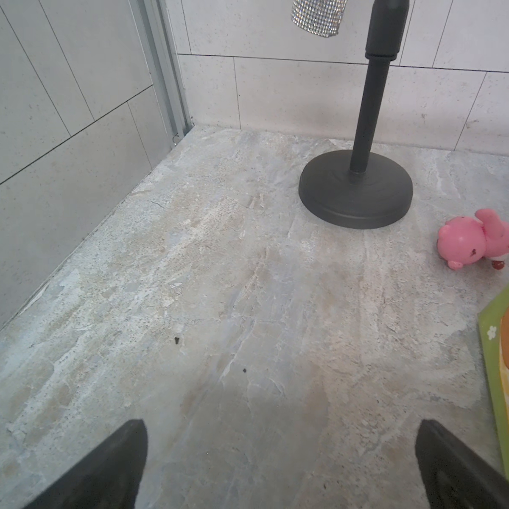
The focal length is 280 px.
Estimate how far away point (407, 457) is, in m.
0.15
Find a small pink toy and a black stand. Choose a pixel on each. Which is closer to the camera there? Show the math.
Small pink toy: pixel (471, 239), depth: about 20.9 cm
Black stand: pixel (355, 186), depth: about 27.4 cm
Comparison: 20.9 < 27.4
Closer to the camera: small pink toy
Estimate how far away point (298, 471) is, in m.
0.14
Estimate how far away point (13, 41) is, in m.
0.22
